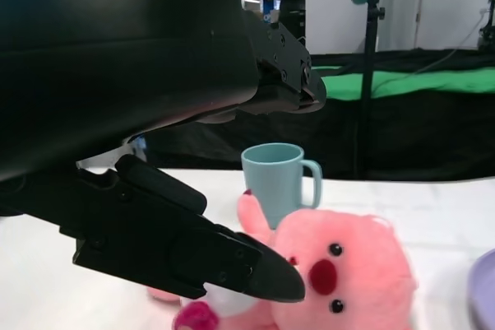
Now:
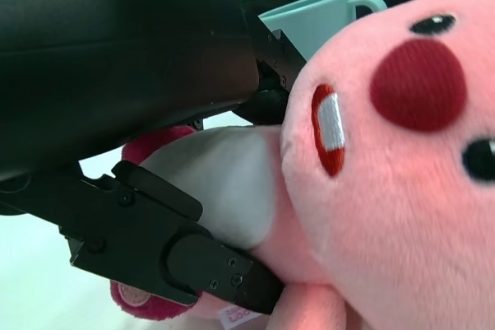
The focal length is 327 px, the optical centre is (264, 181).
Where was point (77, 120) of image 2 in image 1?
on the gripper
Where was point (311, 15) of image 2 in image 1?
[277, 168]
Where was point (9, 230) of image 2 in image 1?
[44, 282]
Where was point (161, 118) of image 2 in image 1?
on the gripper
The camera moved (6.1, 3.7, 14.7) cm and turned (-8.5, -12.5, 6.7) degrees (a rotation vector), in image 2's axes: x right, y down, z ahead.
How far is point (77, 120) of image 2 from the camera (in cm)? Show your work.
Match in image 1: it moves with the camera, so can't triangulate
Estimated depth ≈ 5.9 cm
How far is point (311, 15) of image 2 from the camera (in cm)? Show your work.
Match in image 1: (277, 168)
Lens distortion: small
With the camera's turn undone = (277, 168) rotated by (8.5, 12.5, -6.7) degrees = (346, 112)
Shift in y = 112 − 15 = 97 px
Pixels from centre = 112 − 181 = -69 px
Depth = (focal length × move down − pixels from centre × move ahead) / shift = (327 × 3.7 − (-69) × 14.7) / 97 = (1209.9 − (-1014.3)) / 97 = 2224.2 / 97 = 22.9 cm
